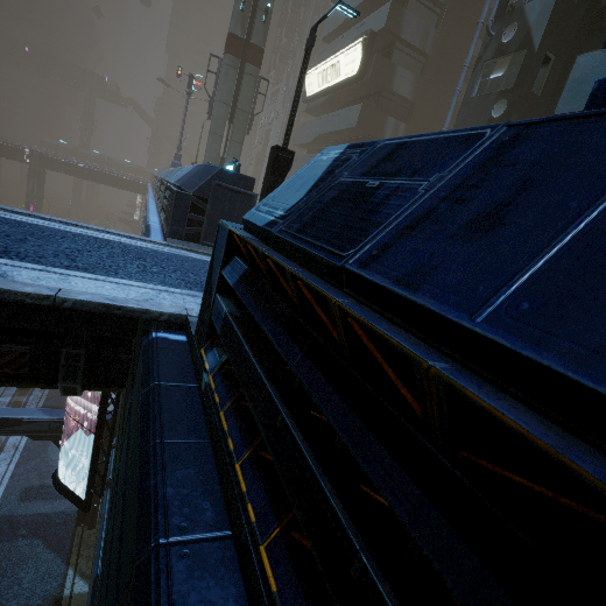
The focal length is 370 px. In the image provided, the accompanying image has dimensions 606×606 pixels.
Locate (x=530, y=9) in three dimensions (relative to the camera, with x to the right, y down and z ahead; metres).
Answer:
(8.27, -10.58, 13.69)

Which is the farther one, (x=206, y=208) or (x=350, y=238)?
(x=206, y=208)

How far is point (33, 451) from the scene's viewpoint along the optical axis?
1743 centimetres

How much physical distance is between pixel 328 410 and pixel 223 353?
75.2 inches

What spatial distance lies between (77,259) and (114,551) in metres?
3.84

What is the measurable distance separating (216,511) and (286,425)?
2.74ft

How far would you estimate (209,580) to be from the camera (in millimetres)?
1573

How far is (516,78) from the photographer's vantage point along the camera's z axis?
44.9ft

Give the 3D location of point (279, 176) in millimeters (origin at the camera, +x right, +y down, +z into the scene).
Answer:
(-649, -3504, 10619)

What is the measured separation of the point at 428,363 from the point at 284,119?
54.4m

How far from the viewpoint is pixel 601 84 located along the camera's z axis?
2866 millimetres

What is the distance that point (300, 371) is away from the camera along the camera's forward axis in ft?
4.92

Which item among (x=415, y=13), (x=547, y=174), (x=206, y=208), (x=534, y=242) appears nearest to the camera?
(x=534, y=242)

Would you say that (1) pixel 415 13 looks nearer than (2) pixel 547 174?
No

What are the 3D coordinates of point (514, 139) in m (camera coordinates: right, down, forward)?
(0.80, -0.62, 1.41)

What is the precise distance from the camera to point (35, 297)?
3696mm

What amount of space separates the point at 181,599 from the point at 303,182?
249cm

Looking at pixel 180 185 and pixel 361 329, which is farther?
pixel 180 185

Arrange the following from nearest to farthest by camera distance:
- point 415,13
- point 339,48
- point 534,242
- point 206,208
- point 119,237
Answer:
1. point 534,242
2. point 119,237
3. point 206,208
4. point 415,13
5. point 339,48

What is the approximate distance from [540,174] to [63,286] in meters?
4.53

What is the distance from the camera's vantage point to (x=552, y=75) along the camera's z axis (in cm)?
1371

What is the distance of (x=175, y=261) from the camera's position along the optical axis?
6965mm

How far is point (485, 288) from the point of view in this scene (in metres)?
0.93
